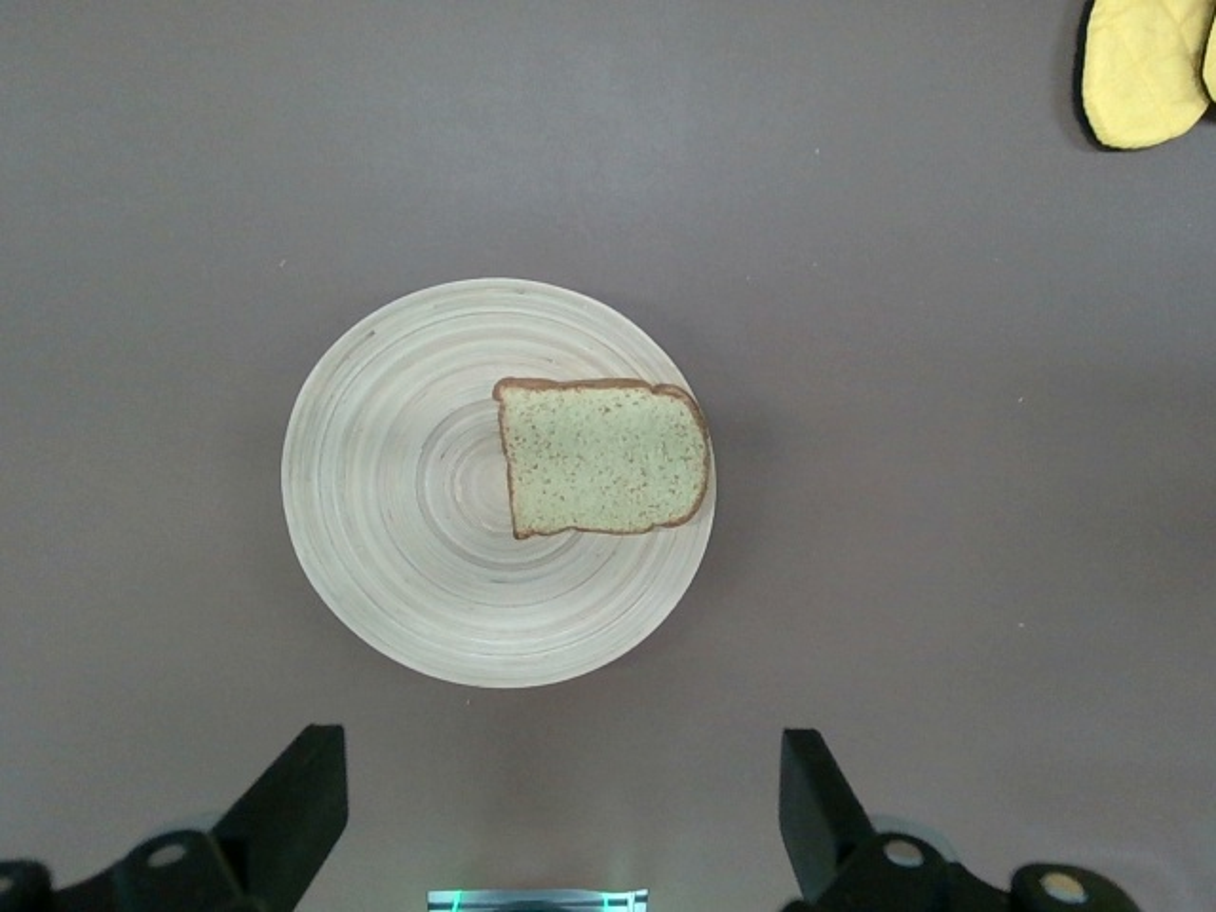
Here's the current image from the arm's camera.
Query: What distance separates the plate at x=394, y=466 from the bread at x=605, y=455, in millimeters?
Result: 154 millimeters
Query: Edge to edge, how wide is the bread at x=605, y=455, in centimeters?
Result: 14.1 centimeters
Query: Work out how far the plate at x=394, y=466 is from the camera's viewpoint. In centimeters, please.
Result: 52.8 centimeters
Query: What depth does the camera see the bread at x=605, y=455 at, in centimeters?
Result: 50.6 centimeters
